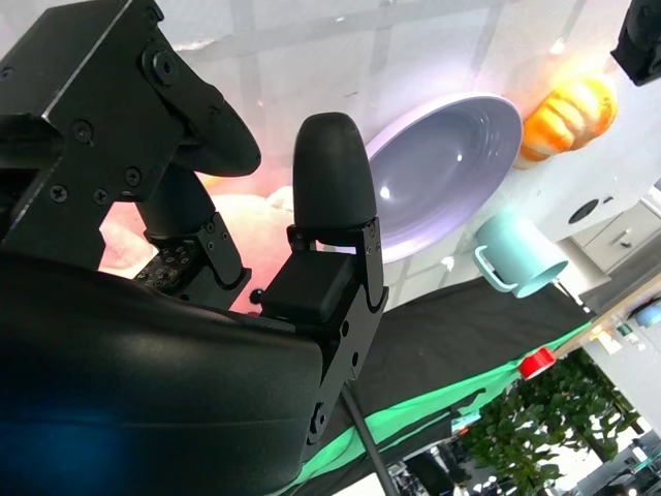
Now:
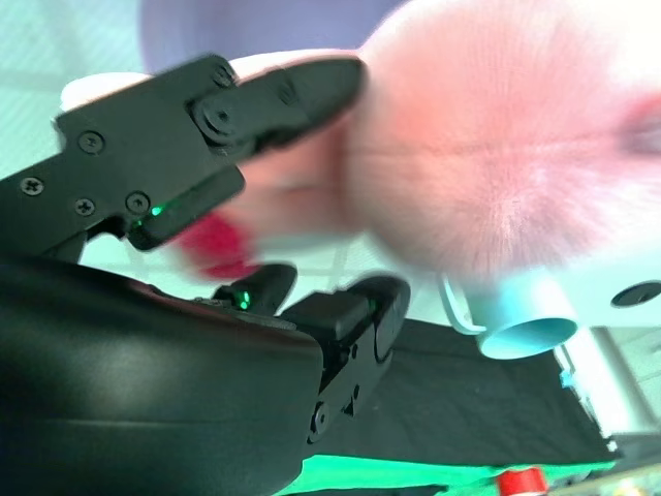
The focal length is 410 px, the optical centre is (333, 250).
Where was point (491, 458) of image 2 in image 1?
[511, 354]
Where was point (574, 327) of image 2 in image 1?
[566, 262]
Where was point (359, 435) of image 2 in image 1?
[417, 378]
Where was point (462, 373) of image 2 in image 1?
[469, 302]
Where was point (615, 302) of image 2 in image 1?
[571, 221]
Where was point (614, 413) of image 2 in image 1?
[573, 280]
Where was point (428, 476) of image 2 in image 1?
[470, 387]
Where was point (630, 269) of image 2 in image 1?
[576, 200]
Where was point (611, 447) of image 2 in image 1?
[587, 310]
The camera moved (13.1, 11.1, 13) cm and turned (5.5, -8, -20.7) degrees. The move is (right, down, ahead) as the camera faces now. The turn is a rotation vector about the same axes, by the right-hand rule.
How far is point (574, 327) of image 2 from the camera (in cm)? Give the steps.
In image 1: (566, 262)
Lens distortion: small
Without the rotation = (566, 262) rotated by (-5.5, 8, 20.7) degrees = (623, 406)
Parallax in y = 406 - 327 = 79 px
Pixels from centre = 406 - 250 = 156 px
Depth = (focal length · move down - pixels from centre · move ahead) / parallax = (410 · 11.1 - 156 · 13) / 79 = (4551 - 2028) / 79 = 2523 / 79 = 31.9 cm
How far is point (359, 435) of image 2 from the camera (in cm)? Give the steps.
In image 1: (417, 378)
Lens distortion: small
Without the rotation = (417, 378) rotated by (-5.5, 8, 20.7) degrees = (419, 461)
Parallax in x = 419 - 359 = 60 px
Pixels from centre = 419 - 333 = 86 px
Depth = (focal length · move right - pixels from centre · move ahead) / parallax = (410 · 13.1 - 86 · 13) / 60 = (5371 - 1118) / 60 = 4253 / 60 = 70.9 cm
